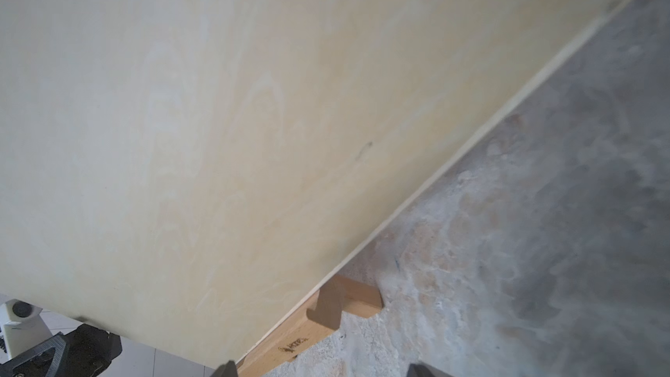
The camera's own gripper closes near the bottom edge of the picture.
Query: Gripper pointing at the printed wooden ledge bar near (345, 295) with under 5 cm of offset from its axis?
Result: Yes.
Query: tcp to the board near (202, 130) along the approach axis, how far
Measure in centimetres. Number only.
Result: 2.7
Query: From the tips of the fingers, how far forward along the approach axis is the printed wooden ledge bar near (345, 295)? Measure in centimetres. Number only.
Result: 7.2
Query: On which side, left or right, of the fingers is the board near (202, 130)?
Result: left
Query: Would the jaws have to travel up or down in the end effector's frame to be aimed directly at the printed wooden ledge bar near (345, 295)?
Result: down
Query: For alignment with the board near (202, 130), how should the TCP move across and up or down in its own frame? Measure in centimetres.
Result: left 4.0; up 7.5
